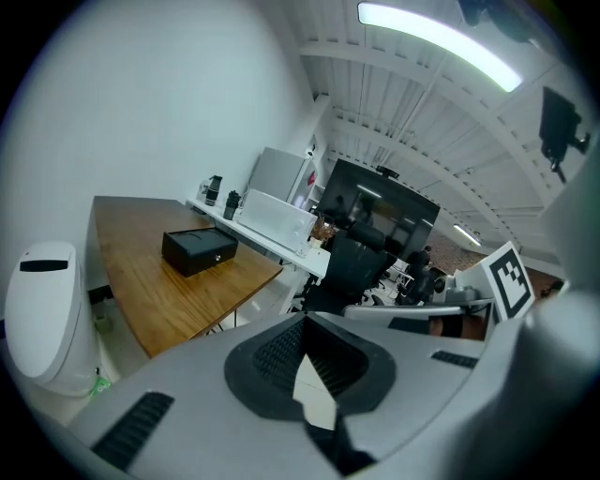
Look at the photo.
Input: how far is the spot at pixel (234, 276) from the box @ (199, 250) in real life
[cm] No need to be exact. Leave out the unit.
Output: 15
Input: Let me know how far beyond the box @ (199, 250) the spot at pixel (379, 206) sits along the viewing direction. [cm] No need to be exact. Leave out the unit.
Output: 97
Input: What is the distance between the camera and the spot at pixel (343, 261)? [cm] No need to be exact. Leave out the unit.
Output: 124
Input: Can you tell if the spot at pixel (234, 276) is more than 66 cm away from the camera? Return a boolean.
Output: false
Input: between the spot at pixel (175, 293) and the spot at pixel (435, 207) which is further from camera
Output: spot at pixel (435, 207)
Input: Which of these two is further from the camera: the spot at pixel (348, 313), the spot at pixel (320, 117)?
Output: spot at pixel (320, 117)
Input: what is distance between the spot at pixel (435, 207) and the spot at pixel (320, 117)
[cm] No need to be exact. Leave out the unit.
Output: 199
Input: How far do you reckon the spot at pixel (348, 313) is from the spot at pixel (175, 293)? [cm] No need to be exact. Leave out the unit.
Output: 39
